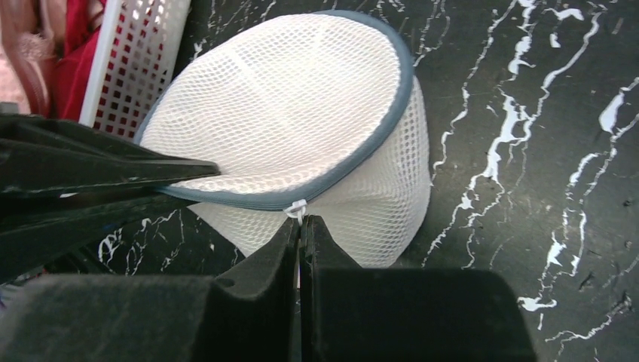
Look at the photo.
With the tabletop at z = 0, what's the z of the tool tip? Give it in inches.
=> I'd estimate 5.2 inches.
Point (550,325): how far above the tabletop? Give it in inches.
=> It's 0.0 inches up.
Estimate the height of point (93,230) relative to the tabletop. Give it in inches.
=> It's 7.4 inches up.
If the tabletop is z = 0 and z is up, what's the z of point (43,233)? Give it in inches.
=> It's 7.9 inches up.
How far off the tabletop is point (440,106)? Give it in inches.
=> Its height is 0.0 inches.
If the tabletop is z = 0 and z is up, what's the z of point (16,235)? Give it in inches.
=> Its height is 8.2 inches.
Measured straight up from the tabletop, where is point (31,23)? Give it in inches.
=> It's 3.7 inches up.
